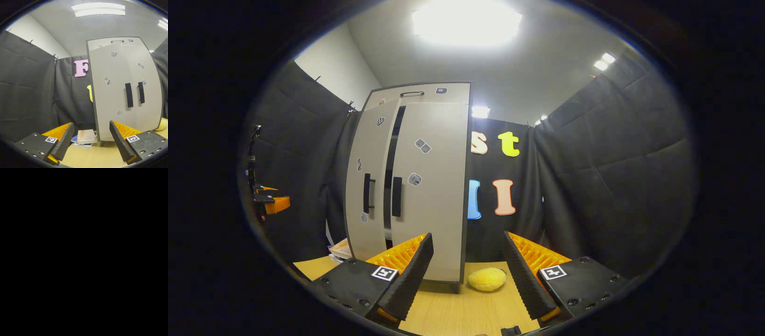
1. Is it more than 100 centimeters from the camera to the point at <92, 51>?
No
2. What's the range from the camera to the point at <73, 83> in centimeters? Digits only.
128.3
3. How far from the camera would you say the point at <66, 67> is in centimeters? Digits only.
141.0
4. is the camera less than 200 centimeters away from the point at <79, 90>
Yes
5. Give me the depth of the point at <53, 114>. Give it in centimeters. Digits only.
103.0
6. Kindly provide the distance between the point at <66, 67> and the point at <68, 106>. Give it in centimeters. Digits only.
82.7
